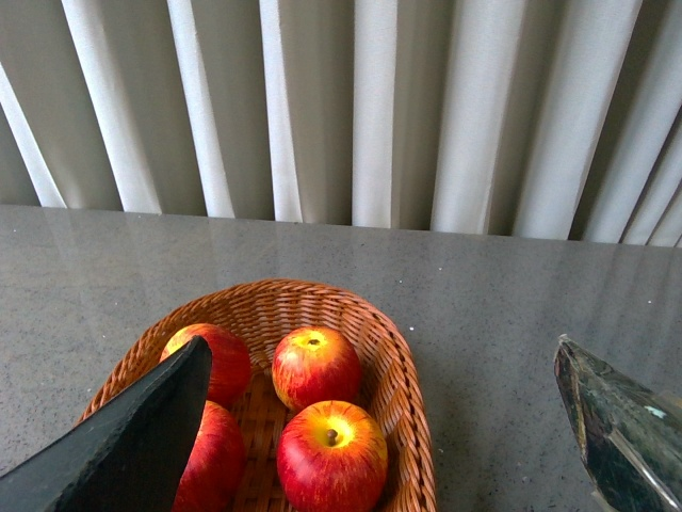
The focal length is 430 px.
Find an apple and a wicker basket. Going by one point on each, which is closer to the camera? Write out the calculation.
Apple: pixel (333, 453), depth ≈ 25.2 cm
Wicker basket: pixel (261, 309), depth ≈ 42.6 cm
Comparison: 25.2 < 42.6
Answer: apple
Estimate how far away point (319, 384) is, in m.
0.32
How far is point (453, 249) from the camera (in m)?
0.63
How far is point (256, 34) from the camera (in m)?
0.58
